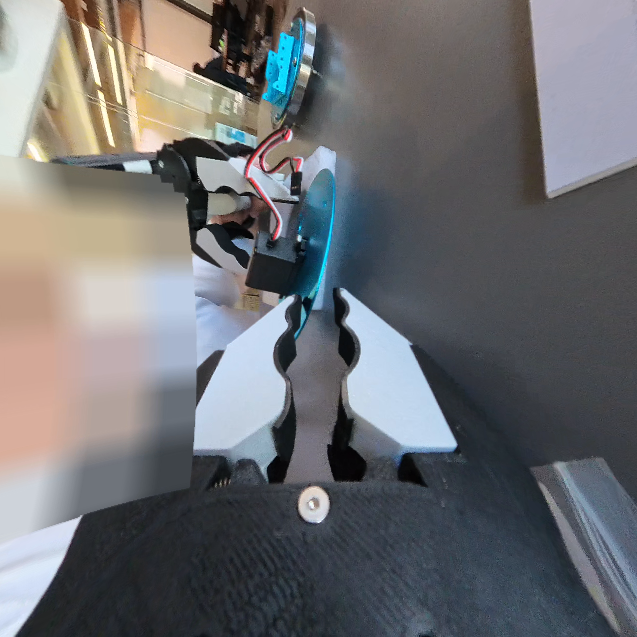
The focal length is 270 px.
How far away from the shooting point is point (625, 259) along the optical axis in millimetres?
65

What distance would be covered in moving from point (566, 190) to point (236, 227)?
0.855ft

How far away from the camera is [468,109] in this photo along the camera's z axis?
0.344ft

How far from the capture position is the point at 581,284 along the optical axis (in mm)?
72

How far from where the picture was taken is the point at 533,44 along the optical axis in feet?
0.281

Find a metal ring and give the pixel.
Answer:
(309, 45)

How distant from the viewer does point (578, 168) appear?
2.91 inches

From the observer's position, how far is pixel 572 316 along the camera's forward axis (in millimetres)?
74

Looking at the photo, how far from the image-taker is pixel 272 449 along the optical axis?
2.84 inches

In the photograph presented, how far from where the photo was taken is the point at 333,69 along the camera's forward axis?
8.22 inches

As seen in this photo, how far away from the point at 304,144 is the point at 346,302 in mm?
209

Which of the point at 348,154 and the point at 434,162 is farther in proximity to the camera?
the point at 348,154

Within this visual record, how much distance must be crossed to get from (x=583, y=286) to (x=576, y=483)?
0.053m

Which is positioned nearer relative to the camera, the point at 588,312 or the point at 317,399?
the point at 588,312

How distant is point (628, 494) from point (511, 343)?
4.2 cm

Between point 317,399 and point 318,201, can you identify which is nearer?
point 318,201

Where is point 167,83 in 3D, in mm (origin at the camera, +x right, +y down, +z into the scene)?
(-1593, -2474, 2816)

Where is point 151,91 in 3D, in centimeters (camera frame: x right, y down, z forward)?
(-170.1, -230.9, 272.2)
